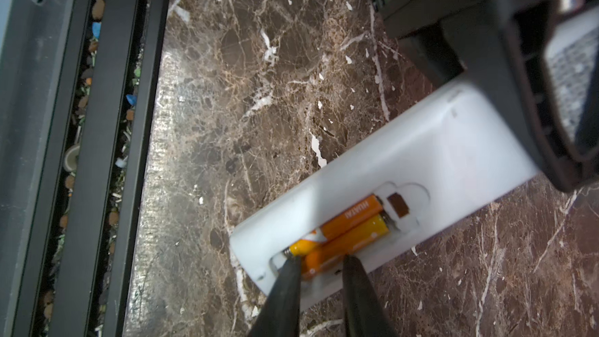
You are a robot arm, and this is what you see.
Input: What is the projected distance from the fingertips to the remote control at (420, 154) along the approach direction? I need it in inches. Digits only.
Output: 0.5
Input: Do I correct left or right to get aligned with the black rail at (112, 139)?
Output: left
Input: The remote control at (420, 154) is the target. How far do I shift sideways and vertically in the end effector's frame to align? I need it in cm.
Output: 3.8 to the right, 4.4 up
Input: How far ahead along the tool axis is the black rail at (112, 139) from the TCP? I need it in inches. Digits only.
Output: 3.7
